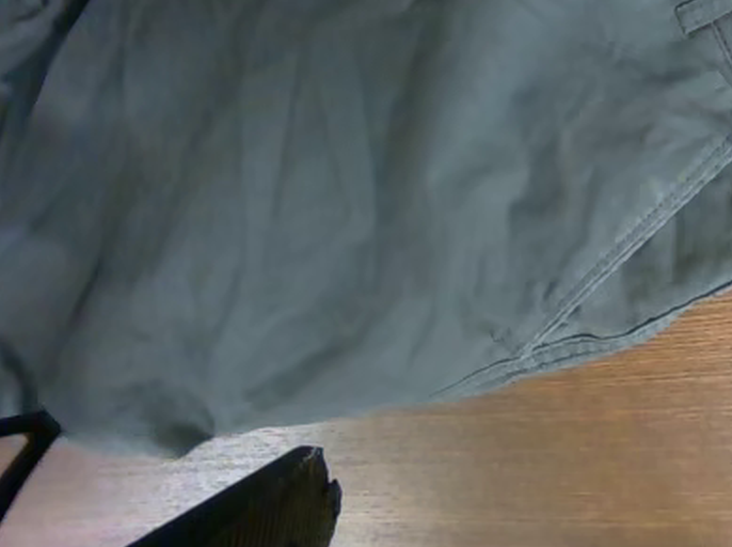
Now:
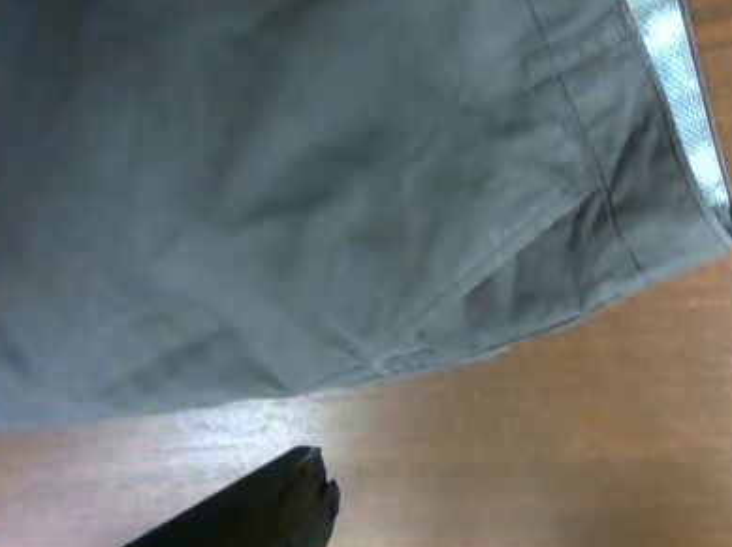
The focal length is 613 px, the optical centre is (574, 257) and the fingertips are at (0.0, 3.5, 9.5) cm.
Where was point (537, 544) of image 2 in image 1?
out of view
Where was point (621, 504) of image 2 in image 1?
out of view
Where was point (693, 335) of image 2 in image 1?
[707, 410]
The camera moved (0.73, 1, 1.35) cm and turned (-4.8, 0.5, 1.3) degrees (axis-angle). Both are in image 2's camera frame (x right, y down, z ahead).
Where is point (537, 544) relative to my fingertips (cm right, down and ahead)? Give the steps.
In image 1: out of view, so can't triangulate
Estimated depth ≈ 32.4 cm
Right of the camera = (x − centre x) × depth ÷ focal length = (537 − 574) × 32.4 ÷ 613 = -2.0 cm
Down from the camera = (y − centre y) × depth ÷ focal length = (544 − 257) × 32.4 ÷ 613 = 15.2 cm
From the fingertips = (right, down, depth) − fingertips = (-2.0, 15.2, 32.4) − (0.0, 3.5, 9.5) = (-2.0, 11.7, 22.9) cm
Between the fingers? no
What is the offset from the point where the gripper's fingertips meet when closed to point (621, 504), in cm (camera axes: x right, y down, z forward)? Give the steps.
In image 1: out of view, so can't triangulate
Estimated depth ≈ 30.6 cm
Right of the camera = (x − centre x) × depth ÷ focal length = (621 − 574) × 30.6 ÷ 613 = 2.3 cm
Down from the camera = (y − centre y) × depth ÷ focal length = (504 − 257) × 30.6 ÷ 613 = 12.3 cm
From the fingertips = (right, down, depth) − fingertips = (2.3, 12.3, 30.6) − (0.0, 3.5, 9.5) = (2.3, 8.8, 21.1) cm
Between the fingers? no
